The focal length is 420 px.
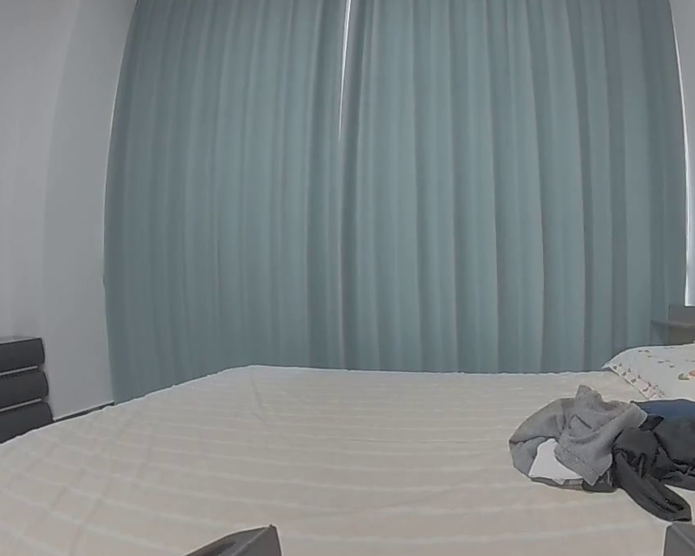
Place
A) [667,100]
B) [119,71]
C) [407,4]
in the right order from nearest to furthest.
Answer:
1. [667,100]
2. [407,4]
3. [119,71]

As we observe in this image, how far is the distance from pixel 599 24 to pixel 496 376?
71.35 inches

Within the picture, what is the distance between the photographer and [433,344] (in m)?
1.936

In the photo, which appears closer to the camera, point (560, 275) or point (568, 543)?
point (568, 543)

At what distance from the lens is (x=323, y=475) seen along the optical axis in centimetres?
71.9

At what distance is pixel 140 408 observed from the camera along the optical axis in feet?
3.978

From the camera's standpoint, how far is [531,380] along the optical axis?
1401 millimetres

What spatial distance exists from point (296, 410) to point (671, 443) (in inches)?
36.92

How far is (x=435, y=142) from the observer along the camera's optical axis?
1.961 meters

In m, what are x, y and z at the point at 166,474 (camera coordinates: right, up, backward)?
(-0.354, -0.350, -0.736)

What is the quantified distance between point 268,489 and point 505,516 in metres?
0.390

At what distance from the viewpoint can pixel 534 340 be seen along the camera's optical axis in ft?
5.802

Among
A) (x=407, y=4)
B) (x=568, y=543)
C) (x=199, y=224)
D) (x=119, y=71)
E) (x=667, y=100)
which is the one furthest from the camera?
(x=119, y=71)

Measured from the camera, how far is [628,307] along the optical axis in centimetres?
165.7

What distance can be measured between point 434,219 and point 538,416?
53.37 inches

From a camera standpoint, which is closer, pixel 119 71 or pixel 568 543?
pixel 568 543

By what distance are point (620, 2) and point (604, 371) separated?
1.876 meters

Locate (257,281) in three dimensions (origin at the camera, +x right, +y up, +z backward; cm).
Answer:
(-47.5, -1.6, -228.3)

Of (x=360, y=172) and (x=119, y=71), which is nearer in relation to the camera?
(x=360, y=172)

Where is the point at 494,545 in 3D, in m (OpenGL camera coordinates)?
(0.171, -0.340, -0.442)

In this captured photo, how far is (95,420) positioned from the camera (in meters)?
1.061

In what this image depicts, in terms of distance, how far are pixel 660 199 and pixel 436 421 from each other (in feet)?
5.131

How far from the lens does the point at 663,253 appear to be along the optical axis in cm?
159.6
